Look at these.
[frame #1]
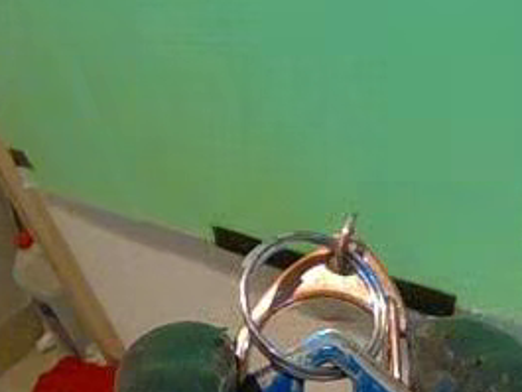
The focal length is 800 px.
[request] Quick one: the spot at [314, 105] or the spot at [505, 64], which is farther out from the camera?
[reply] the spot at [314, 105]
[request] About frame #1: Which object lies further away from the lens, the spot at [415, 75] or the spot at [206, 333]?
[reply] the spot at [415, 75]
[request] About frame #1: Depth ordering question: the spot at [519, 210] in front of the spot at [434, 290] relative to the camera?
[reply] yes
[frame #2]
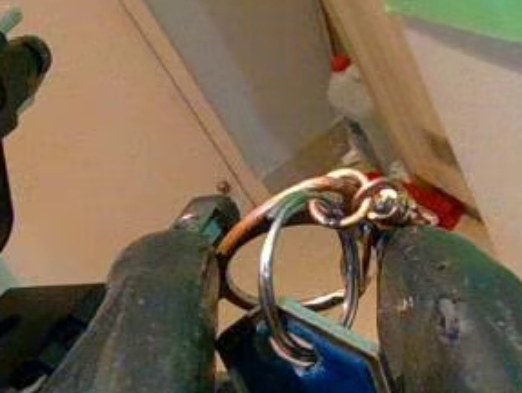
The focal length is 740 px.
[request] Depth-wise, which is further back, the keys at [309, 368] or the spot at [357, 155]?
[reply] the spot at [357, 155]
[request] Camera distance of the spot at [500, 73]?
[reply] 22.7 inches
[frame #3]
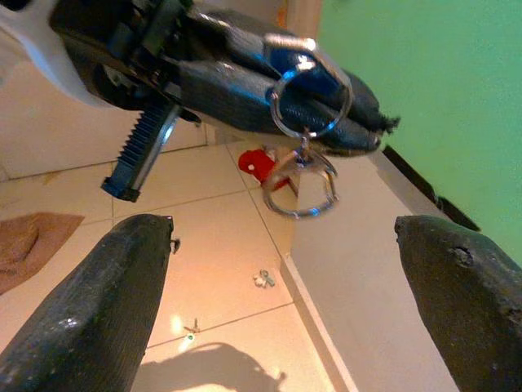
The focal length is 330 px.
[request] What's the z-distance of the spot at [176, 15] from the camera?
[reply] 4.3 inches
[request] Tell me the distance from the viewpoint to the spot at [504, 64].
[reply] 11.4 inches
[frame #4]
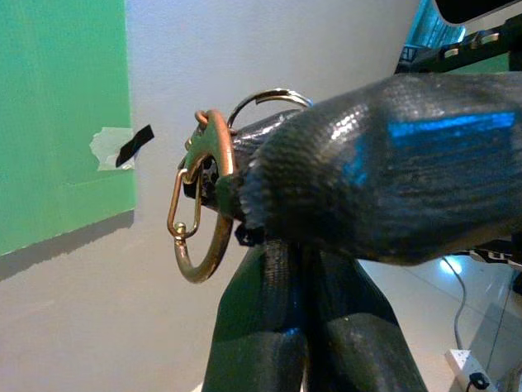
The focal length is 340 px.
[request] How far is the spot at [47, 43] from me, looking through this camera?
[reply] 10.2 inches
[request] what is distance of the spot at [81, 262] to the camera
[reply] 15.0 inches
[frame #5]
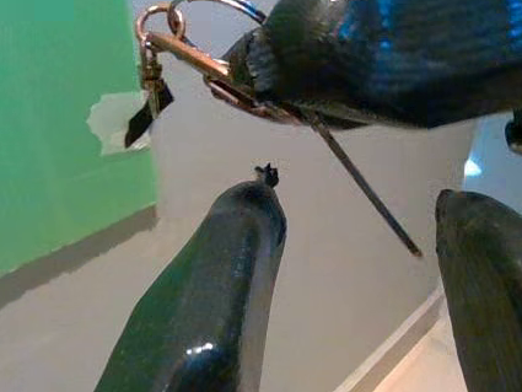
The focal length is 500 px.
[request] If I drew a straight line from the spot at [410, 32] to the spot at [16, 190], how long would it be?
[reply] 12.9 inches
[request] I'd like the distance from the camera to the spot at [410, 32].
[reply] 2.4 inches
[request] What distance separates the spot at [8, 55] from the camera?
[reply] 11.8 inches
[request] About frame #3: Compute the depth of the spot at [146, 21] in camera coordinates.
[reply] 4.2 inches
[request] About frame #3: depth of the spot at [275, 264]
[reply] 41.9 inches
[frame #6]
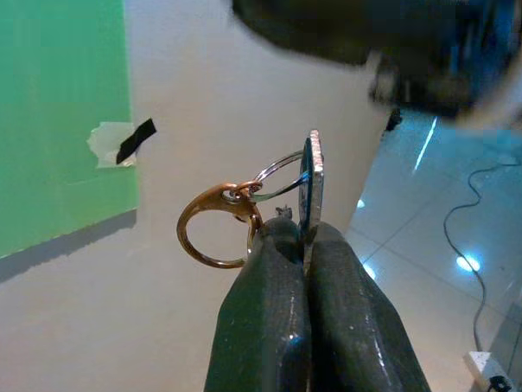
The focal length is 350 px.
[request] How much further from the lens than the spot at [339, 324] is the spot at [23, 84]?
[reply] 7.9 inches
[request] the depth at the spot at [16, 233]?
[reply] 12.0 inches
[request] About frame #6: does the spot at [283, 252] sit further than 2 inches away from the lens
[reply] yes
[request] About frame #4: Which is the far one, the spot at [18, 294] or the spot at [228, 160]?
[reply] the spot at [18, 294]
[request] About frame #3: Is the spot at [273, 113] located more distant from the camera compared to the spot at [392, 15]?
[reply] no
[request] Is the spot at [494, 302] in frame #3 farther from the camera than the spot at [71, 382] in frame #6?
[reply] no
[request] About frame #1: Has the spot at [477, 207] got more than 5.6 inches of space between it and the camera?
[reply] yes
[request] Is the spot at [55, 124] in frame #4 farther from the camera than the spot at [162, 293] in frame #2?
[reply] yes
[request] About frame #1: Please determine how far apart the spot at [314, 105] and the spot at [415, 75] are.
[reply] 2.5 inches
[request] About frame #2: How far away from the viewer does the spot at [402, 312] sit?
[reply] 3.0 inches
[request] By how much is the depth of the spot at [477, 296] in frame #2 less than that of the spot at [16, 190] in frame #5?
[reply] 10.6 inches
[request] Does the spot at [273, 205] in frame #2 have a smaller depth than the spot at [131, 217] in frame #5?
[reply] yes
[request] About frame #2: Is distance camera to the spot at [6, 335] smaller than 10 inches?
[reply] yes
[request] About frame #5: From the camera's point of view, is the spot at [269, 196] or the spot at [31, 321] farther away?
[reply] the spot at [31, 321]
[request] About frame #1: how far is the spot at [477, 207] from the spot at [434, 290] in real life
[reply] 2.5 inches
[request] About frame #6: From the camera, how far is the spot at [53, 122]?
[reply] 11.4 inches
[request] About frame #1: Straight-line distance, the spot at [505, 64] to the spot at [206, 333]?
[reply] 9.1 inches
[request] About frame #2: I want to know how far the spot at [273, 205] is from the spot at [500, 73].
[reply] 20.9 inches
